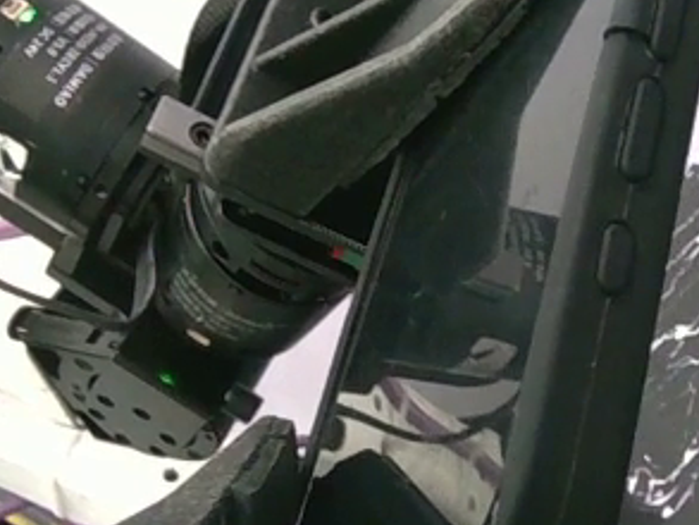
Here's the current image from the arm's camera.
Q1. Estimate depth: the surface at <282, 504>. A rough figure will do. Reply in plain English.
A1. Depth: 13 centimetres.

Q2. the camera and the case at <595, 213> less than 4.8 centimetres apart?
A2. nope

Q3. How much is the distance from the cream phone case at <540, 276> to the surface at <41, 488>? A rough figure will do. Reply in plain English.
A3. I can't answer that: there isn't a cream phone case in the photo.

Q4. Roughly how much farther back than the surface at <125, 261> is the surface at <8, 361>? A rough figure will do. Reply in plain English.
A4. Around 12 centimetres, I think.

